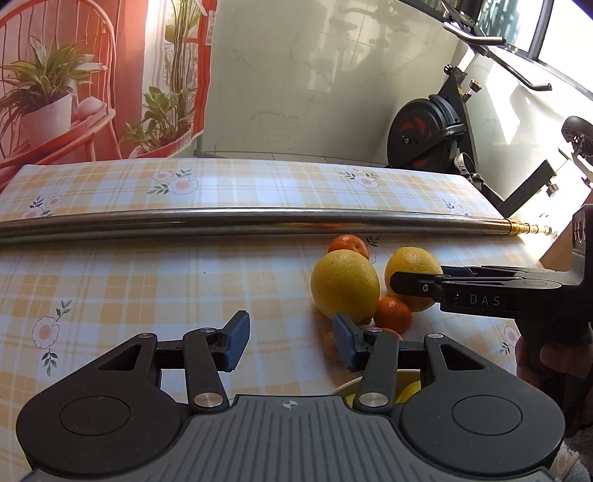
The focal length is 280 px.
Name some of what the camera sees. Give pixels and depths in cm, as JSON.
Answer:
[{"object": "exercise bike", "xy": [434, 132], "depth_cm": 105.5}, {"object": "long metal tube", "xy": [235, 221], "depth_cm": 26.3}, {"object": "yellow fruit", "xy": [345, 284], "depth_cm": 20.1}]

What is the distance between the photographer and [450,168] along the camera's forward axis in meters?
1.021

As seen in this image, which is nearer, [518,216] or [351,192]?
[351,192]

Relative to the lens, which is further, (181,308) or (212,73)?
(212,73)

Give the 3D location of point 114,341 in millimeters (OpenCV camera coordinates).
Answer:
(-139, 75, 171)

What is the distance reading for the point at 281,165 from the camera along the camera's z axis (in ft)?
1.336

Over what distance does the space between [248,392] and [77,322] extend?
15.0 cm

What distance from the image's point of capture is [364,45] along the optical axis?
1.095 m

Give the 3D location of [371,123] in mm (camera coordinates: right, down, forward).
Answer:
(414, -655, 1422)

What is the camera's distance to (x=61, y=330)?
0.159 meters

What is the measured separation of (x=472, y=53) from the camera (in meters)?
0.778

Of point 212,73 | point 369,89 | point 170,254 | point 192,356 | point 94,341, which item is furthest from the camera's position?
point 369,89

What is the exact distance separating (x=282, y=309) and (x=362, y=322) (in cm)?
6.7

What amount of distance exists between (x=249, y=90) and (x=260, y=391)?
1267 millimetres

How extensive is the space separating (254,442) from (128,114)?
849mm

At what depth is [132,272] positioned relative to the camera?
0.716 ft

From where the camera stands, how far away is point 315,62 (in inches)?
44.22

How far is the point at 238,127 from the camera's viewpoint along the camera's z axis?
1259mm
